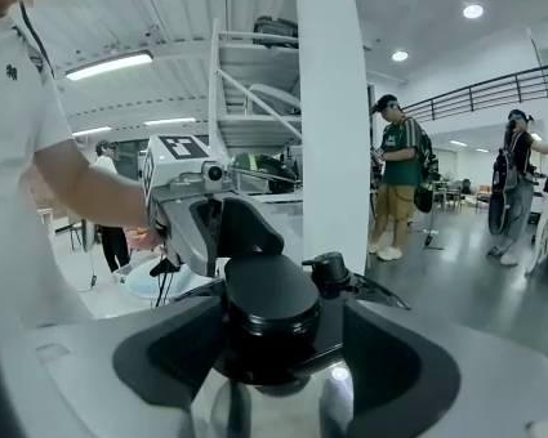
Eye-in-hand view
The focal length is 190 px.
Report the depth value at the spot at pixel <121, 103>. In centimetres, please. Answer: 327.0cm.
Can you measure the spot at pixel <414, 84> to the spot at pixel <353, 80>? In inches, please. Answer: 276.2in.
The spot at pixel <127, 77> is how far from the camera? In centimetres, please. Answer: 235.1cm.
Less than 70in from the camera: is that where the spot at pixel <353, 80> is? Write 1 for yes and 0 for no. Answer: 1
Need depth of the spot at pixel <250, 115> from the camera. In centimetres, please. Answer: 92.8cm.
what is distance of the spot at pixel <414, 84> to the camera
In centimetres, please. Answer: 470.9cm.
